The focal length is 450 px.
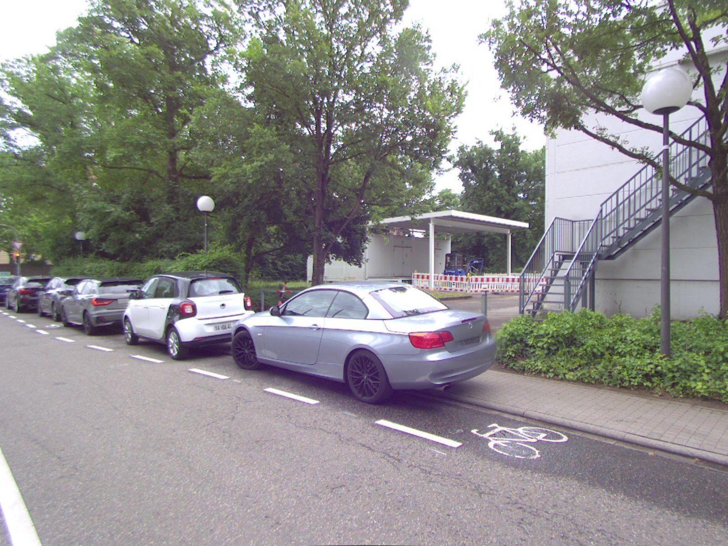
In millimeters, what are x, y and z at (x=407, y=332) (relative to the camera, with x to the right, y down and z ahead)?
(478, 627, 4929)

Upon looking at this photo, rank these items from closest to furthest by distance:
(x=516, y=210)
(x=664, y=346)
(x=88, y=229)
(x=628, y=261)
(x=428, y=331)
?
1. (x=428, y=331)
2. (x=664, y=346)
3. (x=628, y=261)
4. (x=88, y=229)
5. (x=516, y=210)

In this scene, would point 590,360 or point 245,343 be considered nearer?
point 590,360

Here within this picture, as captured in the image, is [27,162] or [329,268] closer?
[27,162]

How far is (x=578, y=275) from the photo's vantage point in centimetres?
1045

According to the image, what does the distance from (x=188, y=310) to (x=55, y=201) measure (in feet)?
83.5

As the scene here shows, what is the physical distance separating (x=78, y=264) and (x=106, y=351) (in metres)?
17.9

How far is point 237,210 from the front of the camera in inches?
692

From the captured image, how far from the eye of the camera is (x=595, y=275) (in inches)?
491

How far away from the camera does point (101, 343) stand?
957 cm

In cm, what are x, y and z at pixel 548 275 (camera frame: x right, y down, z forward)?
(553, 8, 1334)

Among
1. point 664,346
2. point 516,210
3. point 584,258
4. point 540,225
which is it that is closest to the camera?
point 664,346

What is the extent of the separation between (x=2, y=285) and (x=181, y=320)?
19761mm

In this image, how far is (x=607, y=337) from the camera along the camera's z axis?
654 centimetres

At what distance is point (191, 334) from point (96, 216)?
12800 millimetres

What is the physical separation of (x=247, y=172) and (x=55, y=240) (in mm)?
23734

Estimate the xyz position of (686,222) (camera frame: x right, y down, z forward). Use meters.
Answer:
(7.89, -1.19, 10.91)

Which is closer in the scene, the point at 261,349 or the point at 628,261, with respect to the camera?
the point at 261,349

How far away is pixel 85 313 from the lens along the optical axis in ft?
36.8

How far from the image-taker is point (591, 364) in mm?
6196

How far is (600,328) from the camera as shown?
25.6 feet

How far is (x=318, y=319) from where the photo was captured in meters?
6.02

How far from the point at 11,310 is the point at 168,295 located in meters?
13.9
